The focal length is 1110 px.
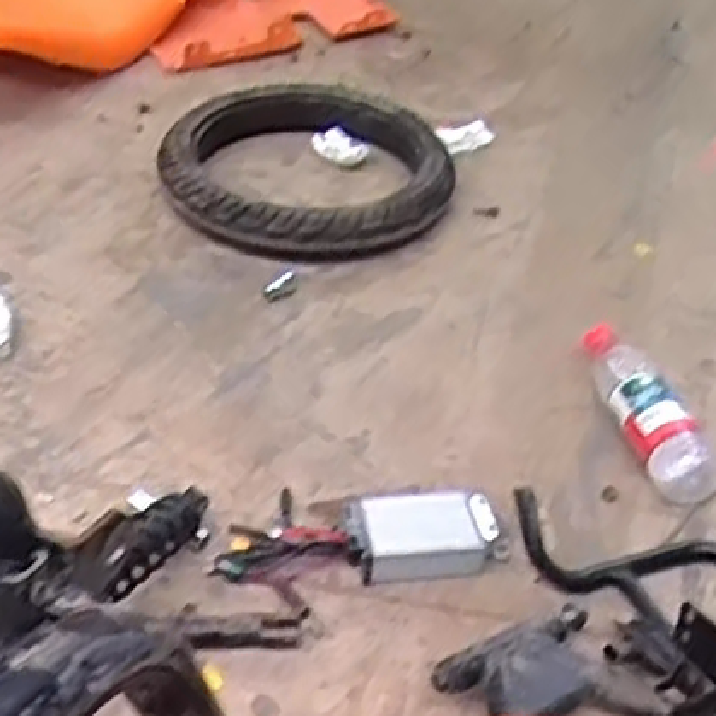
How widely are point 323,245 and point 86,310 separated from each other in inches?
10.58

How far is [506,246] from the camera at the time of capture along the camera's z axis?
125.9 cm

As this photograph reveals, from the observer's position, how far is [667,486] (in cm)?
102.5

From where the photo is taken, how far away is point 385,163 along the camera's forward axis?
136.5 cm

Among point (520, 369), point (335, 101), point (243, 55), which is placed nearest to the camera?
point (520, 369)

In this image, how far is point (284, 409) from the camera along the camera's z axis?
107.6 cm

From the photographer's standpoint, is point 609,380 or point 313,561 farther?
point 609,380

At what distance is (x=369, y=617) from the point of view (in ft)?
3.03

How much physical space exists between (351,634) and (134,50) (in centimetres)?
98.9

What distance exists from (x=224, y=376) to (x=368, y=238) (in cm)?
24.5

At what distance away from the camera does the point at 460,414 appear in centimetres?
110.5

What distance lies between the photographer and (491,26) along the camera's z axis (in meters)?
1.73

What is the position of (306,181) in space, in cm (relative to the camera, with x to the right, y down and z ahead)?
(-6.3, -21.7, 135.8)

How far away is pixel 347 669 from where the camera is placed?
34.97 inches

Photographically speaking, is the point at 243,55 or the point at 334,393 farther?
the point at 243,55

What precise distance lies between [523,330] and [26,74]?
74.6cm

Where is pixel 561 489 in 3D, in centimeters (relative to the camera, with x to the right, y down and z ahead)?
(18.9, 12.2, 104.0)

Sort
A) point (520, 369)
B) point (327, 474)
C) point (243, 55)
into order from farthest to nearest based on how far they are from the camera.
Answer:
point (243, 55), point (520, 369), point (327, 474)

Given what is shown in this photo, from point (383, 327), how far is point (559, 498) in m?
0.27

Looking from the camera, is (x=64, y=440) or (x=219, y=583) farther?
(x=64, y=440)

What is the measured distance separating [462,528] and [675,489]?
21.3cm

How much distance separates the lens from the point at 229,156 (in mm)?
1370

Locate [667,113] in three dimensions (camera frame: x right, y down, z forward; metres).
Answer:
(0.419, -0.331, 1.496)
